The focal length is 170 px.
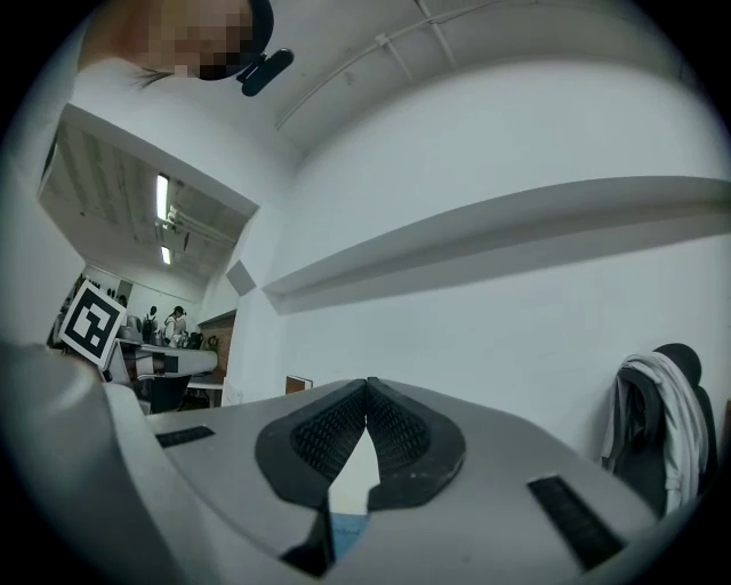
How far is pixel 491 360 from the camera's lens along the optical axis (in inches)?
14.88

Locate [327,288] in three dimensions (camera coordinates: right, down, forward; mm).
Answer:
(-197, -20, 848)

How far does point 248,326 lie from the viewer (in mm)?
900

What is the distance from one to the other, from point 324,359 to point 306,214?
0.79 meters

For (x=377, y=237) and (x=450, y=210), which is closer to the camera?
(x=450, y=210)

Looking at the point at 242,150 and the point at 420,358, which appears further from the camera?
the point at 242,150

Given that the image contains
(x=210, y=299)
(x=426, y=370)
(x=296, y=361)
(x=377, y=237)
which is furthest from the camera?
(x=210, y=299)

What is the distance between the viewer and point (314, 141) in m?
1.45

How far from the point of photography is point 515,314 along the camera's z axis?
372 mm

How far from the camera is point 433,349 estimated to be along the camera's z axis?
0.48 m

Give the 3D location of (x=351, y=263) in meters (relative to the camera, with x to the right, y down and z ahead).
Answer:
(-0.063, -0.119, 0.696)

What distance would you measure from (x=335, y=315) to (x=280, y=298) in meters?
0.56

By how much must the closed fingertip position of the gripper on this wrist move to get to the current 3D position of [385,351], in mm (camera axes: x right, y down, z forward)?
(71, 148, 462)

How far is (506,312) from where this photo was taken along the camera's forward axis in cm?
38.8

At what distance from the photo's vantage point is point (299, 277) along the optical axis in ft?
2.75

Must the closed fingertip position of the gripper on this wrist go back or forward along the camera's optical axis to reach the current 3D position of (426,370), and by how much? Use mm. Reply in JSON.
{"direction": "forward", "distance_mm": 364}

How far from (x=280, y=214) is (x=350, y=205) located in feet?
2.76

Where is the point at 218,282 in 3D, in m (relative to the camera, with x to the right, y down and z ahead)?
(-2.787, -0.183, 2.668)

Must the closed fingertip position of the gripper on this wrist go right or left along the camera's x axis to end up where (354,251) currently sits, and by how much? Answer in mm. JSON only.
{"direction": "left", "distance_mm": 37}

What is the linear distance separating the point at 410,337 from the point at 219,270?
4.21 m

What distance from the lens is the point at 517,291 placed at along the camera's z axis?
0.38 m

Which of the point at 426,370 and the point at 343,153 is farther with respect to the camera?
the point at 343,153

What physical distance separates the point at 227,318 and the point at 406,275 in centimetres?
244.8

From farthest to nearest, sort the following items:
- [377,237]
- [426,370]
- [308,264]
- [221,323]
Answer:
[221,323], [308,264], [377,237], [426,370]

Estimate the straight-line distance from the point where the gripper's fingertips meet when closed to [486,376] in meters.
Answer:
0.45

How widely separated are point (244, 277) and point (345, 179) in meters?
0.87

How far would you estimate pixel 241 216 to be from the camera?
8.026 ft
